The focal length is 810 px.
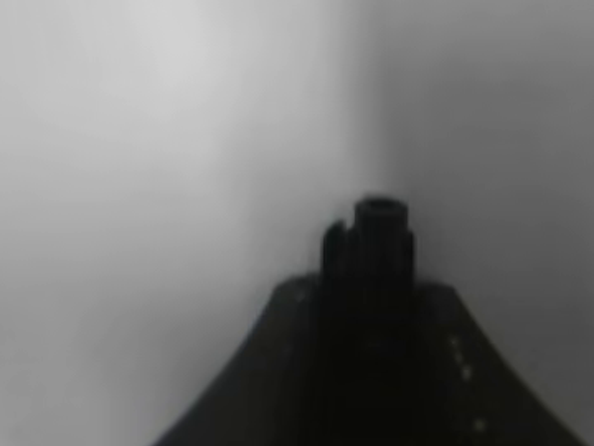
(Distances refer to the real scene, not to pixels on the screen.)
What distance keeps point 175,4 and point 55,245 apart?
0.133 ft

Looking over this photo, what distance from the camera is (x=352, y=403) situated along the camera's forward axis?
11.7 centimetres

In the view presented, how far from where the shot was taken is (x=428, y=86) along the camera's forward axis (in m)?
0.112

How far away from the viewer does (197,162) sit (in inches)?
4.67

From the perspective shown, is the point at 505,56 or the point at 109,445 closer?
the point at 505,56

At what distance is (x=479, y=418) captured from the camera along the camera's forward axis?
0.274ft

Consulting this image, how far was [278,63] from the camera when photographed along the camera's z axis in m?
0.113

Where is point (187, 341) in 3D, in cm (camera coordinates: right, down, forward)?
(-1.6, 1.8, 12.7)

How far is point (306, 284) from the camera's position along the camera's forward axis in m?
0.118

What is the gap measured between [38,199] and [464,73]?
0.065 meters

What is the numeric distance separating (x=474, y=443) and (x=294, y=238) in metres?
0.049

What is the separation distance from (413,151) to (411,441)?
0.133 ft

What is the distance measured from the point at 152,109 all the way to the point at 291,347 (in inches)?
1.61

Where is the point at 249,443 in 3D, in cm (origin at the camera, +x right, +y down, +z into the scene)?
(-0.4, 2.1, 8.1)

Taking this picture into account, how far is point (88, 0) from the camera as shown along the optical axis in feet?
0.371

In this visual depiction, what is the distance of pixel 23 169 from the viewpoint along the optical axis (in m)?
0.121

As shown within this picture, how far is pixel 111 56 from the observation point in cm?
11.5

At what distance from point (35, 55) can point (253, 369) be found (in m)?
0.056

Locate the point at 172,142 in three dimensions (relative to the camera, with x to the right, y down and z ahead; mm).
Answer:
(-18, -12, 118)
